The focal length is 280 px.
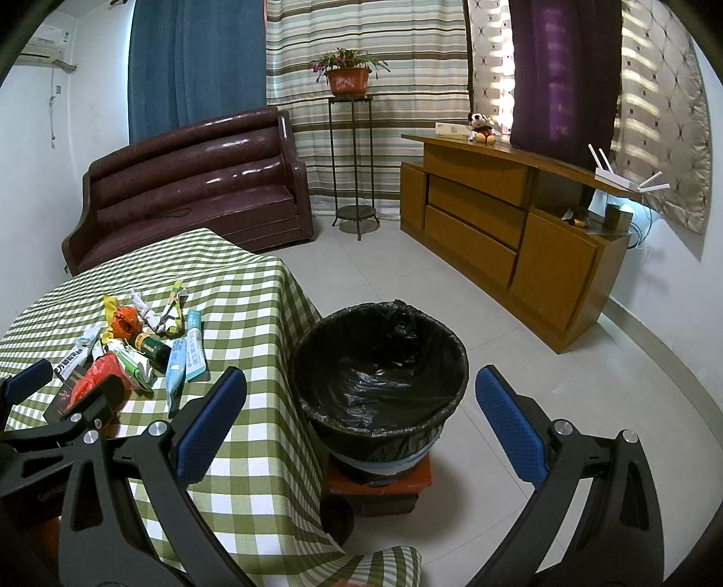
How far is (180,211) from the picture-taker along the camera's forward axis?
1544mm

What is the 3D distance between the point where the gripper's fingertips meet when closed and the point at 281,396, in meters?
0.111

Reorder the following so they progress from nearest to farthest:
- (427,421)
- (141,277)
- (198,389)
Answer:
(198,389) → (427,421) → (141,277)

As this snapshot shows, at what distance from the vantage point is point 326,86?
1.663 metres

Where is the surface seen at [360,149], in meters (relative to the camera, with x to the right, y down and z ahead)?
(-0.013, -1.006, 1.781)

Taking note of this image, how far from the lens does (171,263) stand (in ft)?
1.429

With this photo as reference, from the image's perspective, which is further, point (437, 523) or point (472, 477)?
point (472, 477)

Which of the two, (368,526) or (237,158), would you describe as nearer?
(368,526)

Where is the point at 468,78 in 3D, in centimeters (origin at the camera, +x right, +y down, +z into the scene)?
(72.5, -146.8, 138.9)

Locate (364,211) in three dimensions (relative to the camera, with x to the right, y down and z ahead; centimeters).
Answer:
(1.5, -55.1, 184.4)

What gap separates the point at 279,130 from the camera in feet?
5.867

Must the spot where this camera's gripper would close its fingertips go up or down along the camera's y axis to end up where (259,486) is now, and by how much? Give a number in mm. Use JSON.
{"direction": "down", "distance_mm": 85}

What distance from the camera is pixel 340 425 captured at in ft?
0.804

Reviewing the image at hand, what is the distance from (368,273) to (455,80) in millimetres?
1485

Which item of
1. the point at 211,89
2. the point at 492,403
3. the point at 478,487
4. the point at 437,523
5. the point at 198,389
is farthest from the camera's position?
the point at 211,89

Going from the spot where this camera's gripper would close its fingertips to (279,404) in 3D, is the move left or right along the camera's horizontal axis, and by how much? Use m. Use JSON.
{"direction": "left", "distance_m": 0.065}

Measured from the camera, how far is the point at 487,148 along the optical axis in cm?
87.4

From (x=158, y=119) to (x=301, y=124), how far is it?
3.995 ft

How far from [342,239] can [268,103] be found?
4.448ft

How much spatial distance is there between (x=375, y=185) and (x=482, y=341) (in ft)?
4.542

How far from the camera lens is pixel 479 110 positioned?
1463mm

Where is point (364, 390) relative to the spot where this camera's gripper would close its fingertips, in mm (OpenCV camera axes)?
(2, 106, 257)

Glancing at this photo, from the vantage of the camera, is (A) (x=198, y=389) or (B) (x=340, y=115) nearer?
(A) (x=198, y=389)

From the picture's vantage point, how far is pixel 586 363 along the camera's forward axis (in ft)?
2.716

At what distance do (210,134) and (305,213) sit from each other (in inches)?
41.45

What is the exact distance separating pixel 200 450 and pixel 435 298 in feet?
4.100

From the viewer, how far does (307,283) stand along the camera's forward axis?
1408 millimetres
